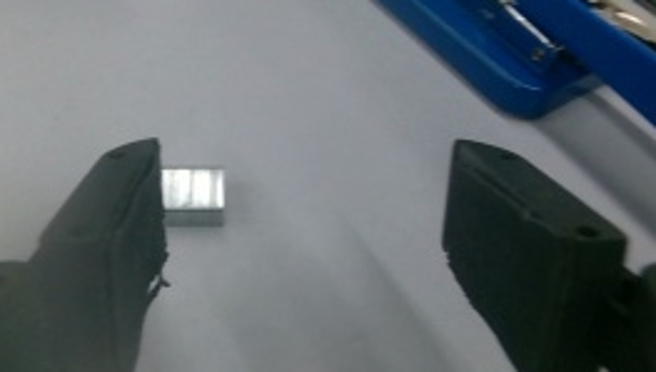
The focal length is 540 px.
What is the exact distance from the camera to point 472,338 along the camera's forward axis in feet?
0.42

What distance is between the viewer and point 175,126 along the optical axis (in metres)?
0.15

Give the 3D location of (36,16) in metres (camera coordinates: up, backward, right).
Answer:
(0.056, -0.166, -0.097)

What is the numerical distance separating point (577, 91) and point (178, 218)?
0.393 ft

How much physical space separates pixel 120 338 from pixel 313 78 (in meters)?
0.11

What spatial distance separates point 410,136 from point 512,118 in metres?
0.03

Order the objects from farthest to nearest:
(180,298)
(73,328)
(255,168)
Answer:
(255,168)
(180,298)
(73,328)

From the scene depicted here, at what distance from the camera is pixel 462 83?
0.555 feet

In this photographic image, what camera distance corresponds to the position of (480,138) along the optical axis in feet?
0.52

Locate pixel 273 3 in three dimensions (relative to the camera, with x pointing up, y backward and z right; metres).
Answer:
(0.062, -0.180, -0.019)

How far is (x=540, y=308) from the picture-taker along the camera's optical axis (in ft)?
0.24

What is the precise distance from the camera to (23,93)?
0.15 metres

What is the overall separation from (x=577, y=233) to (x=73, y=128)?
5.01 inches

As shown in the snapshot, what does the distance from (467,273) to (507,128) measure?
8.4cm

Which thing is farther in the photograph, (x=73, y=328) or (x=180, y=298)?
(x=180, y=298)

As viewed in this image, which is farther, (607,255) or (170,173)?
(170,173)

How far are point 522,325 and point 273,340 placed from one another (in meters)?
0.06

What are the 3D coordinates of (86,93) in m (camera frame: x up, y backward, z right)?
(0.027, -0.152, -0.072)

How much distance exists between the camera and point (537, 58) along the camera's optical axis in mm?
158

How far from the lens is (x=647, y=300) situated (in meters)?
0.07

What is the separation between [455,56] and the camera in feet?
0.55

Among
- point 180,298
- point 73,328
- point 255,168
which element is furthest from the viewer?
point 255,168
